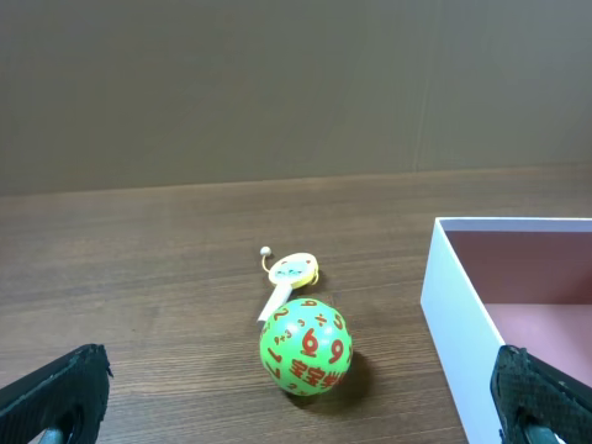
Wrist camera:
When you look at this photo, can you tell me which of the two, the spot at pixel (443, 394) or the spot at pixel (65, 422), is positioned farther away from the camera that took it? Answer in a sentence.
Between the spot at pixel (443, 394) and the spot at pixel (65, 422), the greater distance from the camera belongs to the spot at pixel (443, 394).
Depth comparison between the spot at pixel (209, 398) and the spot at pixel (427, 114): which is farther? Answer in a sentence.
Between the spot at pixel (209, 398) and the spot at pixel (427, 114), the greater distance from the camera belongs to the spot at pixel (427, 114).
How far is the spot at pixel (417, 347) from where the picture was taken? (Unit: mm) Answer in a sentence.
The spot at pixel (417, 347) has a depth from the camera of 327 mm.
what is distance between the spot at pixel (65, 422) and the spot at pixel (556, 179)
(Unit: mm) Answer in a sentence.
The distance separating the spot at pixel (65, 422) and the spot at pixel (556, 179) is roughly 712 mm.
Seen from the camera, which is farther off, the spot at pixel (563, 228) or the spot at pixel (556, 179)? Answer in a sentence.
In this photo, of the spot at pixel (563, 228) and the spot at pixel (556, 179), the more distant one is the spot at pixel (556, 179).
